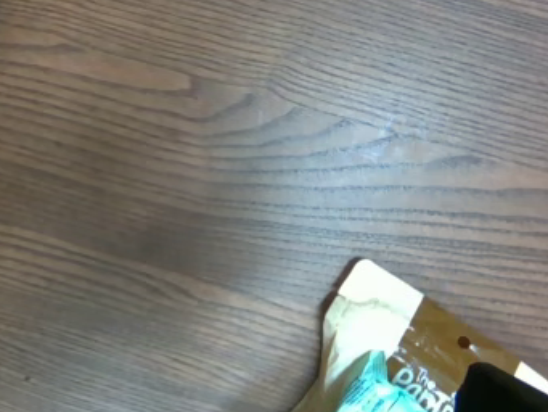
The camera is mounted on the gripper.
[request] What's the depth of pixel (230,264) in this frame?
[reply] 33.2 cm
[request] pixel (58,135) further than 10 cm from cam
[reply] yes
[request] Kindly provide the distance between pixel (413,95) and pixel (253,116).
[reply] 10.0 cm
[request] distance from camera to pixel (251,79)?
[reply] 32.4 cm
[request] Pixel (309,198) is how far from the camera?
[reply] 33.4 cm
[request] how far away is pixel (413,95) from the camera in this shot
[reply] 33.5 cm
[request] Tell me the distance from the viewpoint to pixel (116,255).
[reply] 32.4 cm
